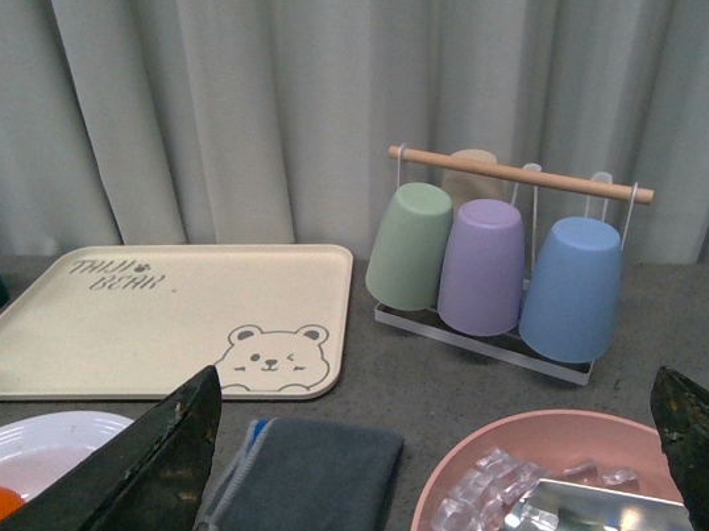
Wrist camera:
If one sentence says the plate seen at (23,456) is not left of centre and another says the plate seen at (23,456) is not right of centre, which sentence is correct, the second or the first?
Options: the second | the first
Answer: the second
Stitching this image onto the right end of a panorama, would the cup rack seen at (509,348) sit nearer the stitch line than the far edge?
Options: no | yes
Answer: no
